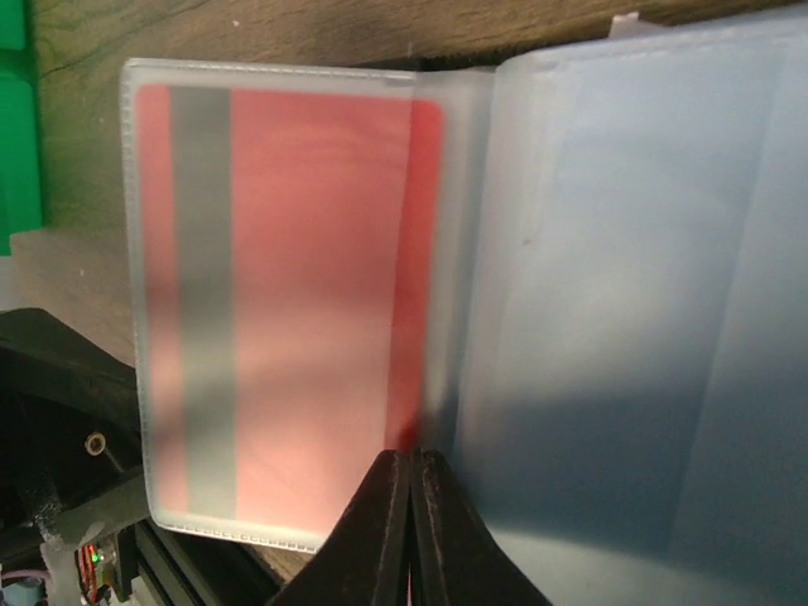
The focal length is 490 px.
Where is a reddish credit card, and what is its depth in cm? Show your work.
Position in the image: (317, 314)
Endpoints: (268, 525), (290, 93)
Size in the image = sqrt((290 - 268)**2 + (525 - 93)**2) = 433 px
Physical size ~ 8.8 cm
Distance = focal length * physical size / size in the image = 490 * 8.8 / 433 = 10.0 cm
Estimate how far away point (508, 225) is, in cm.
7.0
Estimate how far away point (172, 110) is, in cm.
8.7
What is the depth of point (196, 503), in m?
0.108
